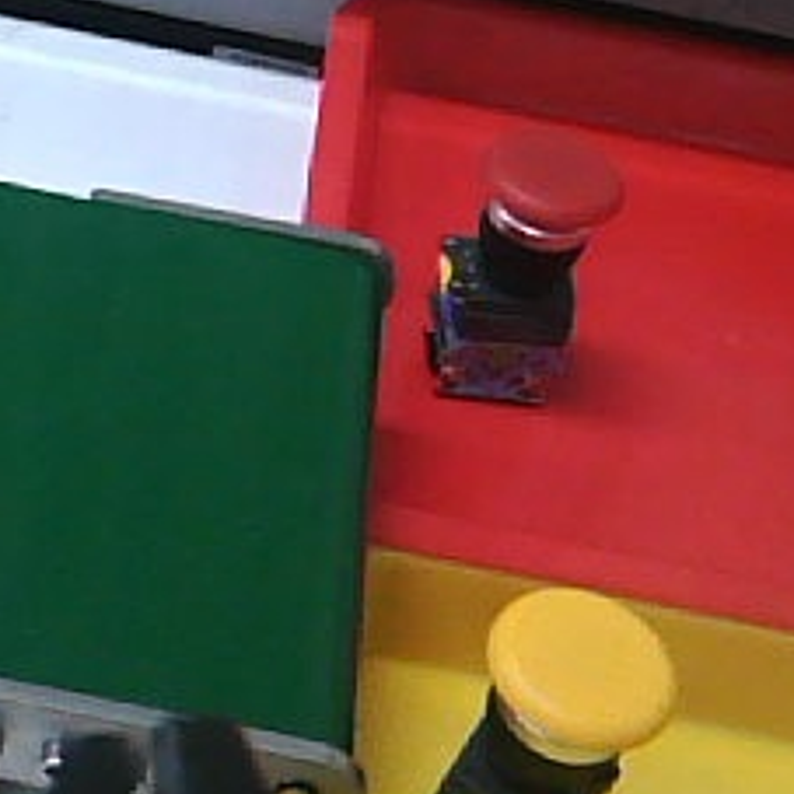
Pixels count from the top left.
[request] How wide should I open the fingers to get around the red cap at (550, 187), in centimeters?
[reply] 3.6cm
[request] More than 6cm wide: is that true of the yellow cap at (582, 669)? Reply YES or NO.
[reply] NO
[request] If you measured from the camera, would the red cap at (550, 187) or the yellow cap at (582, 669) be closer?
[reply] the yellow cap
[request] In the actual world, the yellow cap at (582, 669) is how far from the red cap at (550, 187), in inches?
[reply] 6.1in
